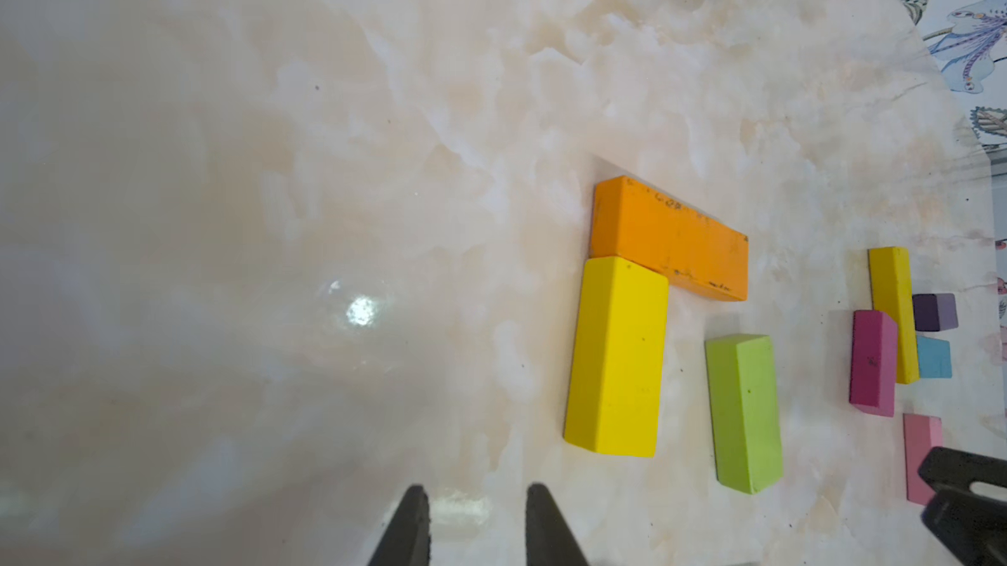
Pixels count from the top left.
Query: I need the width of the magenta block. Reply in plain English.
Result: Probably around 0.028m.
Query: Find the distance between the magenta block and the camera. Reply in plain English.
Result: The depth is 0.273m.
